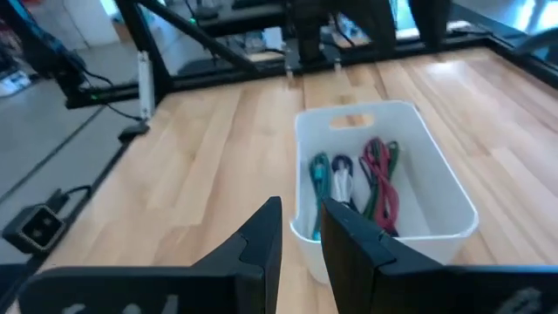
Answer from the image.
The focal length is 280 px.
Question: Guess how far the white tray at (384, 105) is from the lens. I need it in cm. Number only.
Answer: 33.4

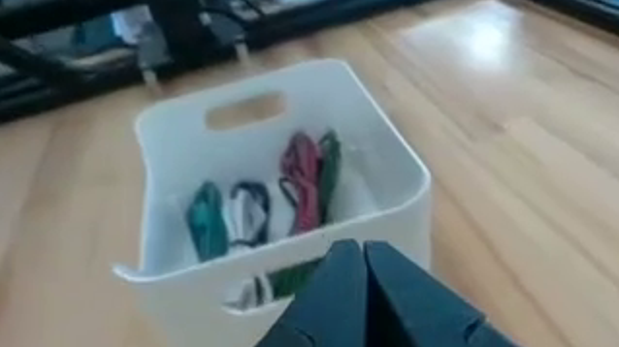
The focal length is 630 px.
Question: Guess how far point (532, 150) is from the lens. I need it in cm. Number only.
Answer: 41.4

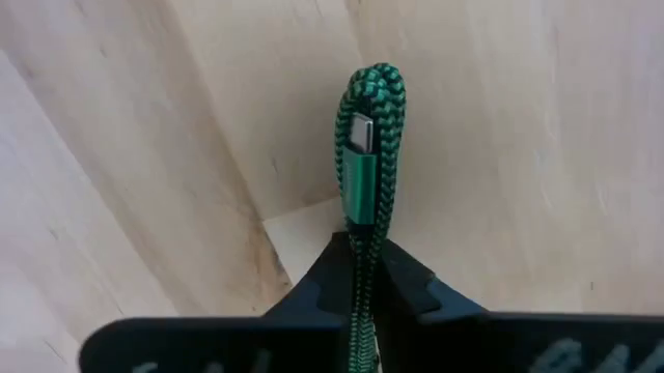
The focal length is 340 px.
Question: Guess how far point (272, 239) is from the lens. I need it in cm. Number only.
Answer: 10.4

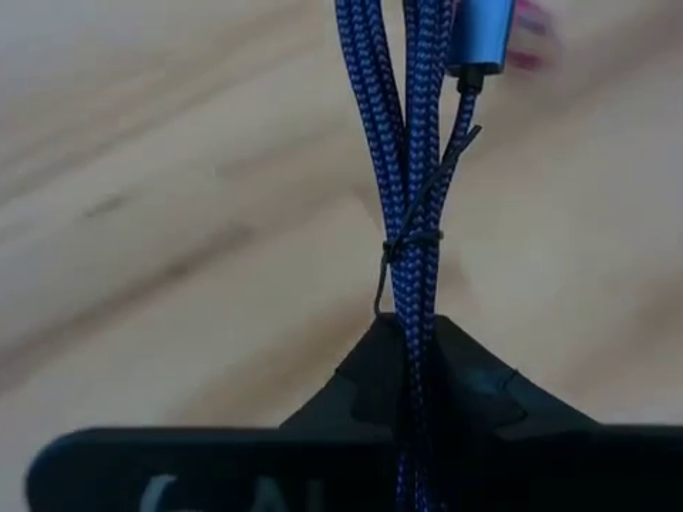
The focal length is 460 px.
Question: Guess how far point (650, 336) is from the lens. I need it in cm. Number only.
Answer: 23.9

